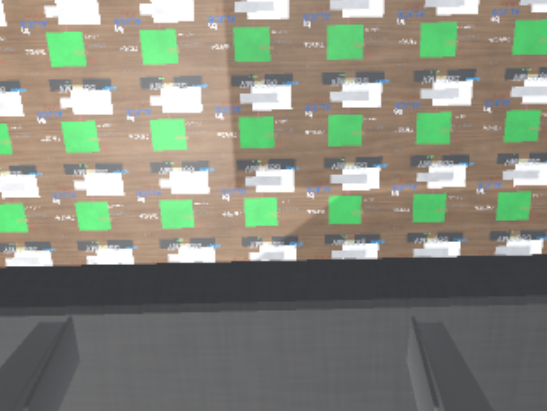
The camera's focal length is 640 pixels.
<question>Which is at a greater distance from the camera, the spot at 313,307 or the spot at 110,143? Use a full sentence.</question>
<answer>Given the spot at 313,307 and the spot at 110,143, the farther one from the lens is the spot at 110,143.</answer>
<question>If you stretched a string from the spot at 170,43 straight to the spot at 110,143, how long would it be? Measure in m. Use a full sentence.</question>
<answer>The direct distance between the spot at 170,43 and the spot at 110,143 works out to 0.218m.</answer>
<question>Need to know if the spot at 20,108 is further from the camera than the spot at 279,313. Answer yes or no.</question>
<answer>Yes.</answer>
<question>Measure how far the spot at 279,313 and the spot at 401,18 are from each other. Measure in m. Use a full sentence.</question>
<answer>distance from the spot at 279,313 to the spot at 401,18 is roughly 0.926m</answer>
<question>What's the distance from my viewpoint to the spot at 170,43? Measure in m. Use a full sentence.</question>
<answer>The depth of the spot at 170,43 is 1.073m.</answer>
